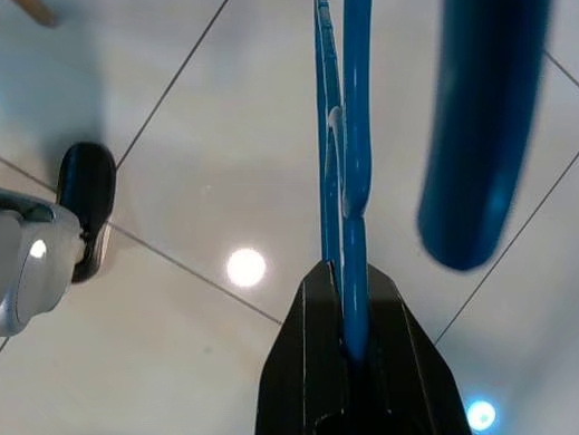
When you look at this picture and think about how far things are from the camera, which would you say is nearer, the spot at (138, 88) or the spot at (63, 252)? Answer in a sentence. Between the spot at (138, 88) and the spot at (63, 252), the one that comes first in depth is the spot at (63, 252).
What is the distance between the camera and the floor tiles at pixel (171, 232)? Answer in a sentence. The distance between the lens and the floor tiles at pixel (171, 232) is 637 millimetres.
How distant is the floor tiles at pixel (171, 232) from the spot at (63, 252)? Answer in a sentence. A string stretched from the spot at (63, 252) to the floor tiles at pixel (171, 232) would measure 245 millimetres.
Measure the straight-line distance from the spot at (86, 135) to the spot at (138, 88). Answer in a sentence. Measured in 3D, the distance from the spot at (86, 135) to the spot at (138, 88) is 92 millimetres.
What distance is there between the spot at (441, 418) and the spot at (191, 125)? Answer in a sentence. The Euclidean distance from the spot at (441, 418) to the spot at (191, 125) measures 585 millimetres.
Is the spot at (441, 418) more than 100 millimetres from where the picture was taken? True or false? False
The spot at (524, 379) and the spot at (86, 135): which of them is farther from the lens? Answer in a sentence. Of the spot at (524, 379) and the spot at (86, 135), the more distant from the viewpoint is the spot at (524, 379).
